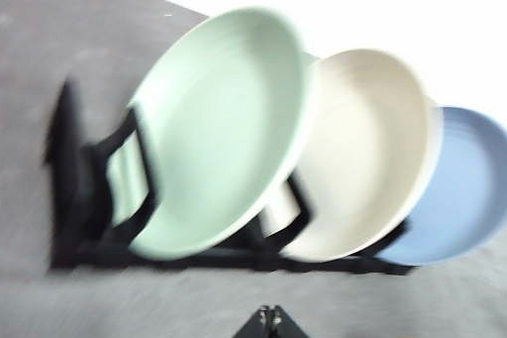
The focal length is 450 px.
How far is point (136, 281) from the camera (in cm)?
34.6
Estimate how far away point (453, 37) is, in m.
0.951
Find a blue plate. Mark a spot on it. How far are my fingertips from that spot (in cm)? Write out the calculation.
Where the fingertips would meet: pixel (269, 321), depth ~ 13.3 cm
Blue plate: pixel (467, 200), depth ~ 49.2 cm
Ahead = object depth - fingertip depth = 49.2 - 13.3 = 35.9 cm
Right of the fingertips ~ 21.6 cm
Down from the fingertips ~ -6.0 cm
Total distance = sqrt(ahead**2 + right**2 + down**2) = sqrt(35.9**2 + 21.6**2 + (-6.0)**2) = 42.3 cm
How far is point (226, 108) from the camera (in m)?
0.356
